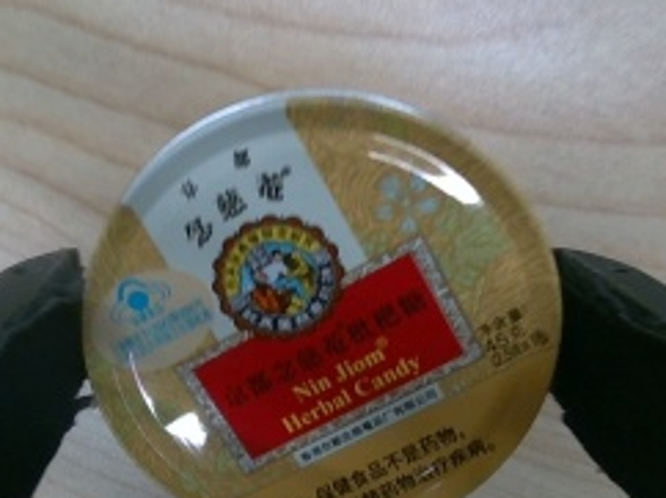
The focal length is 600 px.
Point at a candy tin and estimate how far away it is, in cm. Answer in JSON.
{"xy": [320, 315], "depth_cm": 7.6}
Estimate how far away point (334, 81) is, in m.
0.102
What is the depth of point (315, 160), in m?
0.071
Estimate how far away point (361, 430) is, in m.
0.088
